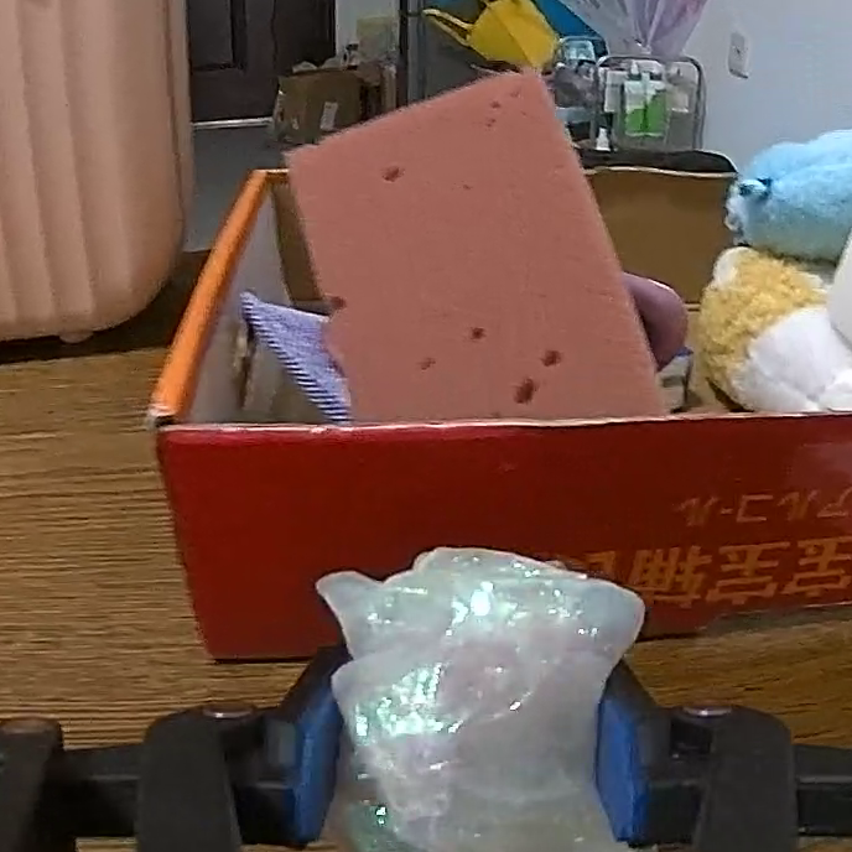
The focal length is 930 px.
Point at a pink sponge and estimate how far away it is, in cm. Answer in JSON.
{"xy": [477, 258], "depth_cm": 21.6}
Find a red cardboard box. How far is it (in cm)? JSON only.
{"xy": [700, 524], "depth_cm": 21.7}
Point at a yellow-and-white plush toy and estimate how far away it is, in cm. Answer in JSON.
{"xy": [774, 344], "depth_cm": 30.8}
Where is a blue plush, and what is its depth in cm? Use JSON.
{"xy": [842, 190], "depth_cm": 29.2}
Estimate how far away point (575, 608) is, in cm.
12.6
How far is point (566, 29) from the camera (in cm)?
228.0
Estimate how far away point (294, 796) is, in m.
0.10
